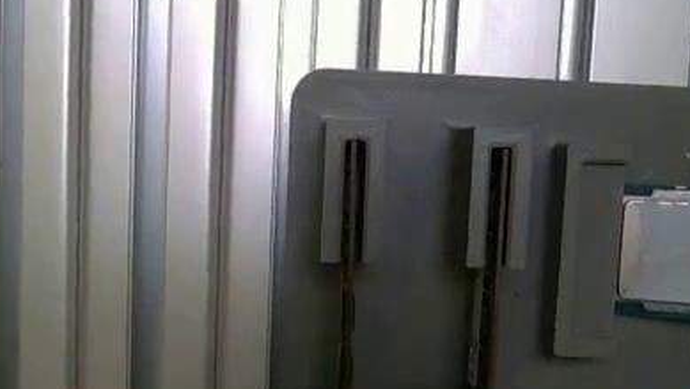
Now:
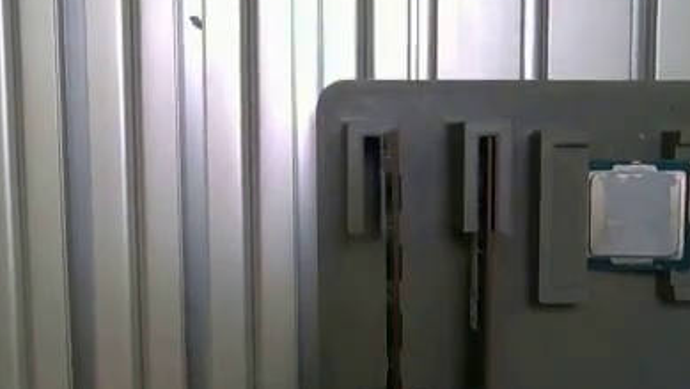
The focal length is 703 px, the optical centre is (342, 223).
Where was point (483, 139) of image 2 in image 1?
[496, 150]
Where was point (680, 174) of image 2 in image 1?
out of view
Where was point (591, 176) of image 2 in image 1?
[625, 202]
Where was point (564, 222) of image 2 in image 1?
[592, 257]
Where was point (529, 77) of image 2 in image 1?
[557, 76]
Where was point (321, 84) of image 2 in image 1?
[309, 69]
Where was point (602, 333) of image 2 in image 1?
out of view
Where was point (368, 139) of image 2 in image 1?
[351, 143]
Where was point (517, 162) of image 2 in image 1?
[537, 180]
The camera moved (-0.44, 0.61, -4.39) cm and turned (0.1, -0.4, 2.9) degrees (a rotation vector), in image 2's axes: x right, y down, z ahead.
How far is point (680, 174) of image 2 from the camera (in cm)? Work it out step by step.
Match in image 1: out of view, so can't triangulate
Depth ~ 23.0 cm
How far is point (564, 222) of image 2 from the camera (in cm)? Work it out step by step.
Match in image 1: (592, 257)
Lens distortion: small
Corrected for the turn = (592, 257) rotated by (-0.1, 0.4, -2.9) degrees = (599, 245)
Shift in x = 599 - 564 = 35 px
Pixels from centre = 599 - 342 = 257 px
Depth = (focal length * move right - pixels from centre * move ahead) / shift = (703 * (-0.44) - 257 * (-4.39)) / 35 = (-309.32 - (-1128.23)) / 35 = 818.91 / 35 = 23.4 cm
